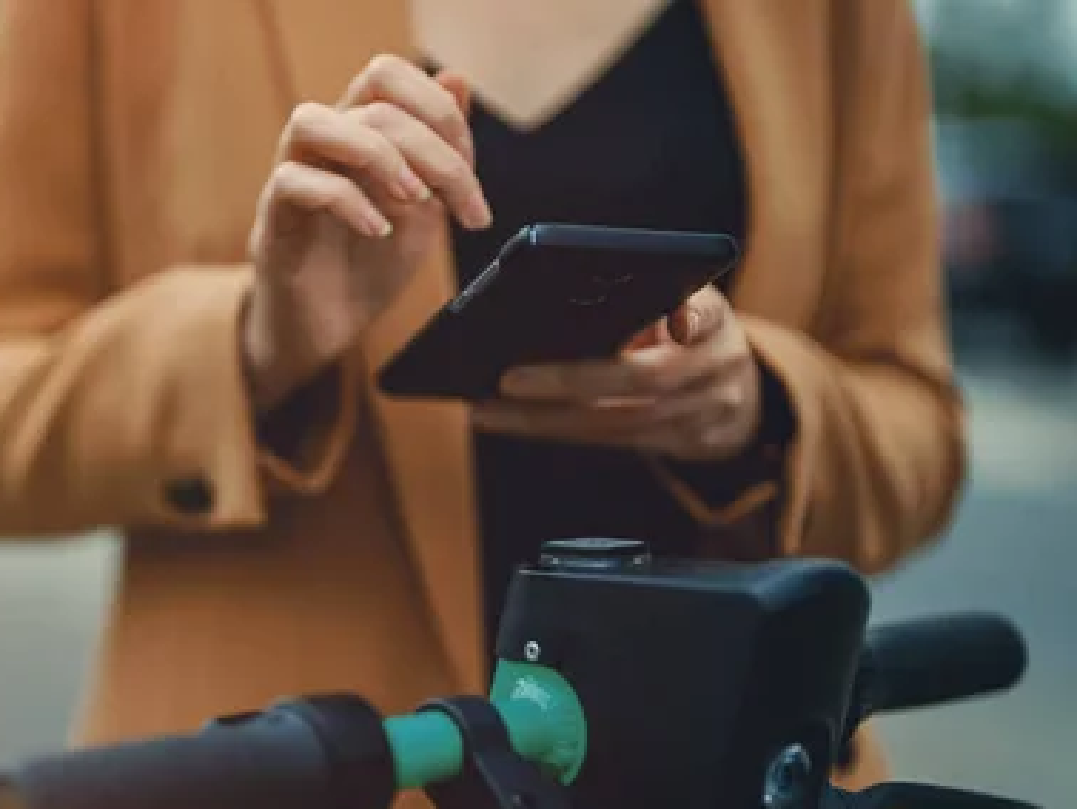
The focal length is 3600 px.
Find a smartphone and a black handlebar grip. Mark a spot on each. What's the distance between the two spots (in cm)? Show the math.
Smartphone: pixel (554, 303), depth: about 137.2 cm
Black handlebar grip: pixel (155, 796), depth: about 119.8 cm
Difference in the image plane: about 22.9 cm
Depth difference = 137.2 - 119.8 = 17.4 cm
Total distance = sqrt(difference in the image plane^2 + depth difference^2) = sqrt(22.9^2 + 17.4^2) = 28.8 cm
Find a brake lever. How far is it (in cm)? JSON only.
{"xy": [918, 801], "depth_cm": 142.5}
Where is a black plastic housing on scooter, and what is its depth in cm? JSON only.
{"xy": [699, 710], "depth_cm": 128.6}
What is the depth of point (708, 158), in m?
1.608
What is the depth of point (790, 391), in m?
1.606
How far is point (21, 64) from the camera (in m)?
1.720
